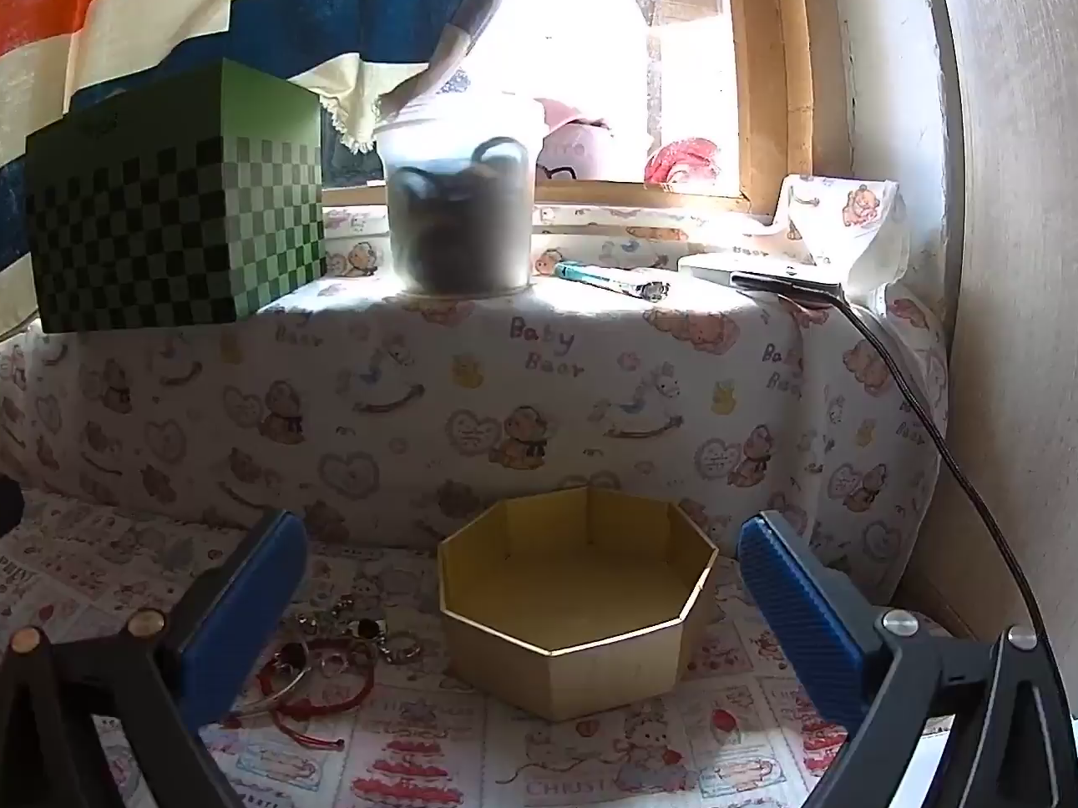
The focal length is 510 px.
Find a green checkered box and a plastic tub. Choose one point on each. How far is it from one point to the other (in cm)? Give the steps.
Green checkered box: pixel (174, 199), depth ≈ 19.9 cm
Plastic tub: pixel (461, 154), depth ≈ 23.1 cm
Difference across the image ≈ 14.3 cm
Depth difference = 23.1 - 19.9 = 3.2 cm
Total distance = sqrt(difference across the image^2 + depth difference^2) = sqrt(14.3^2 + 3.2^2) = 14.7 cm
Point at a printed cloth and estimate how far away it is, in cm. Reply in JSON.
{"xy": [679, 787], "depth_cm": 13.0}
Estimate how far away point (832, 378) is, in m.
0.242
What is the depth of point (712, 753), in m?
0.144
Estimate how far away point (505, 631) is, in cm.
21.5
